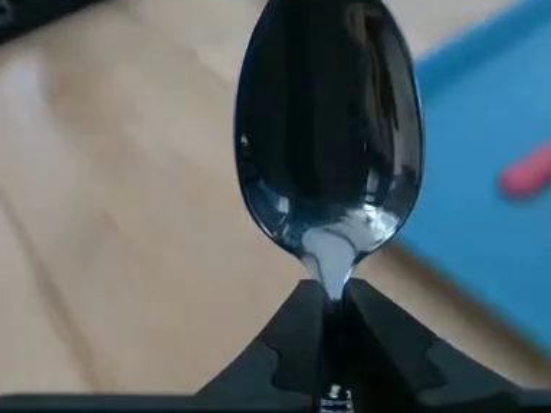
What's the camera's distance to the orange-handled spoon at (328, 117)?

4.3 inches, roughly.

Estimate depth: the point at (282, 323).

Looks like 3.2 inches.

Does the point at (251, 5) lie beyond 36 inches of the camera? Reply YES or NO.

NO

